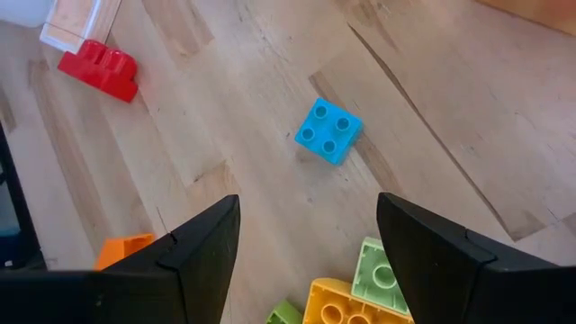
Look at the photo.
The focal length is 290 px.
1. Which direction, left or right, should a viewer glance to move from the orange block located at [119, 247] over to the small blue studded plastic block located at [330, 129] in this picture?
right
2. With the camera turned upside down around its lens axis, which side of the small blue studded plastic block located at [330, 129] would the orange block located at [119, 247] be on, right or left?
right
